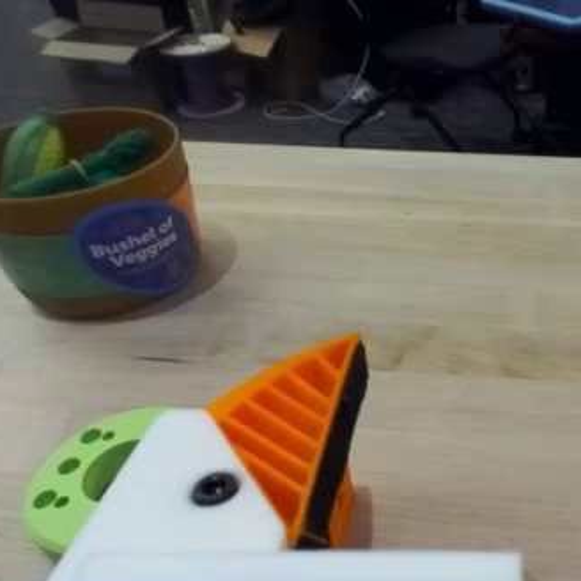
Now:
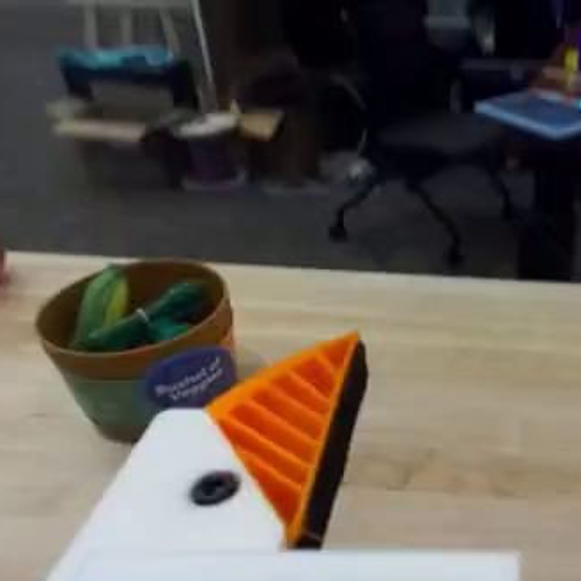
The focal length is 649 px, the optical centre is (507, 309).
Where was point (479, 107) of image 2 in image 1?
[485, 1]
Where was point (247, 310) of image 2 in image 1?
[216, 187]
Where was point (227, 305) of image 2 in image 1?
[179, 153]
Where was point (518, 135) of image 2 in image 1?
[529, 29]
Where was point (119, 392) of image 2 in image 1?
[45, 252]
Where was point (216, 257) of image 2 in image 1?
hidden
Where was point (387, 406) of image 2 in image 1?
[376, 282]
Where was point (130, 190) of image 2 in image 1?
hidden
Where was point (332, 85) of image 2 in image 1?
[330, 1]
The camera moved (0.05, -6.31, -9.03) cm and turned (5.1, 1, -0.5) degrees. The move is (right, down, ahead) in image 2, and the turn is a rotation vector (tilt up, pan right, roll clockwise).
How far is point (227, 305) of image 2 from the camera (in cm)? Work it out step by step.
Match in image 1: (179, 153)
Lens distortion: small
Without the rotation = (179, 153) rotated by (-5.1, -1, 0.5) degrees = (172, 209)
Disparity in y = 209 − 305 = -96 px
Pixels from centre = 209 − 309 = -100 px
Depth = (focal length × move down − pixels from centre × move ahead) / disparity = (649 × (-6.31) − (-100) × (-9.03)) / (-96) = (-4095.19 − 903) / (-96) = -4998.19 / (-96) = 52.1 cm
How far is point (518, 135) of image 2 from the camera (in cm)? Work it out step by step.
Match in image 1: (529, 29)
Lens distortion: small
Without the rotation = (529, 29) rotated by (-5.1, -1, 0.5) degrees = (519, 95)
Disparity in y = 95 − 135 = -40 px
Pixels from centre = 95 − 309 = -214 px
Depth = (focal length × move down − pixels from centre × move ahead) / disparity = (649 × (-6.31) − (-214) × (-9.03)) / (-40) = (-4095.19 − 1932.42) / (-40) = -6027.61 / (-40) = 150.7 cm
